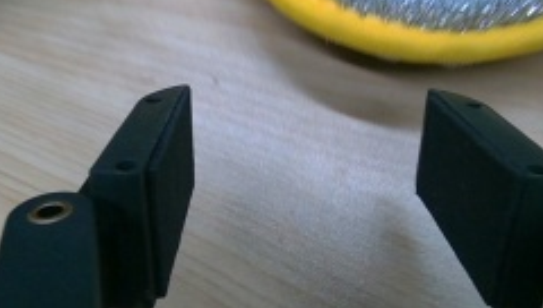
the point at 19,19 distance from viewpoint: 15 cm
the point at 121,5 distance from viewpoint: 15 cm
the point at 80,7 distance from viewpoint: 15 cm
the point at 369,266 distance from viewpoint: 12 cm
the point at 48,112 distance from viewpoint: 14 cm
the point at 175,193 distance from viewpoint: 8 cm
